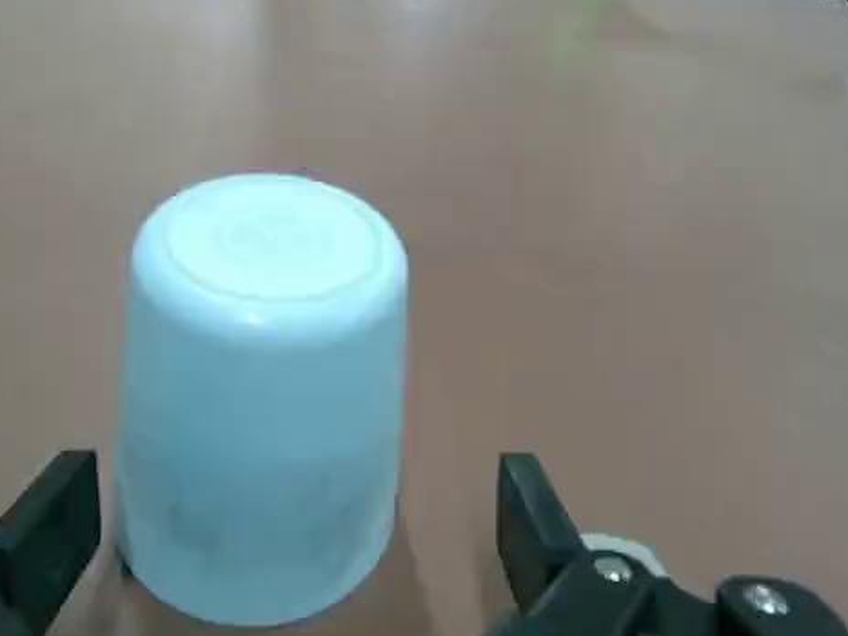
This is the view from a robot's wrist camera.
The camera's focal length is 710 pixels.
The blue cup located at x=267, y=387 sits 3.5 cm from the gripper's fingertips.
